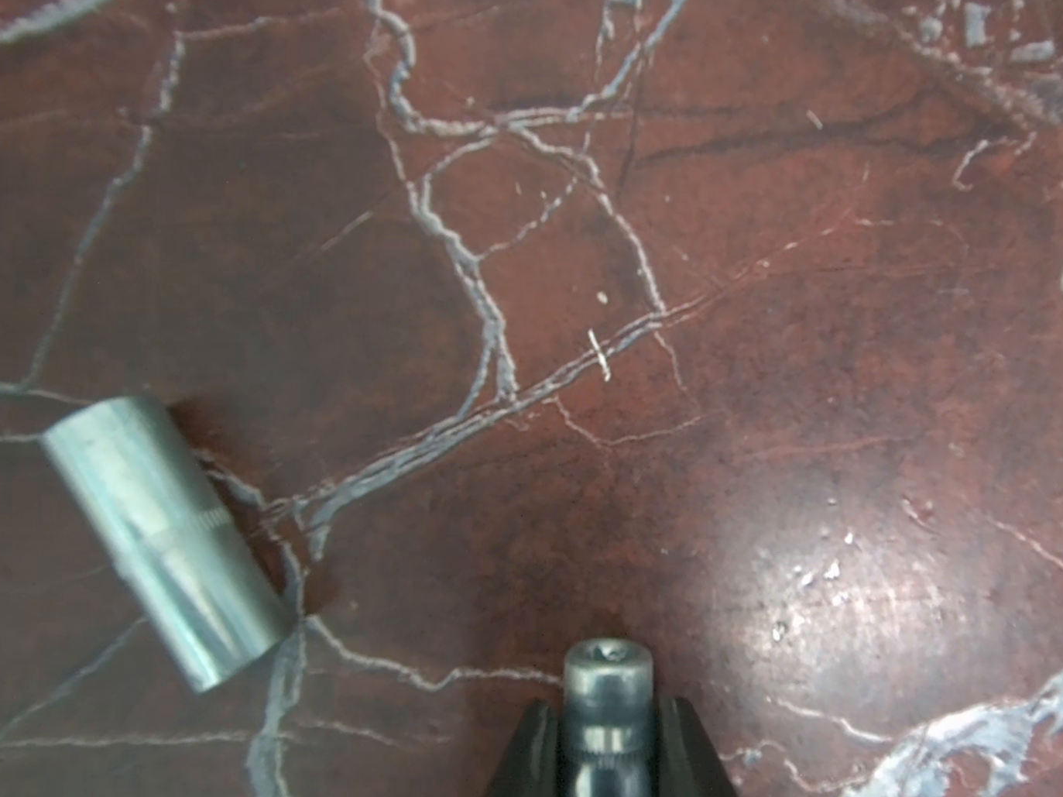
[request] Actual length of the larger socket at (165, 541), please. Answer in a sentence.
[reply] From one end to the other, the larger socket at (165, 541) is roughly 4.8 cm.
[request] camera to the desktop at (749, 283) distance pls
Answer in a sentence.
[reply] The distance between the lens and the desktop at (749, 283) is 9.9 cm.
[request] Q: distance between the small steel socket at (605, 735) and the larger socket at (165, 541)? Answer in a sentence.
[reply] The distance separating the small steel socket at (605, 735) and the larger socket at (165, 541) is roughly 7.9 cm.
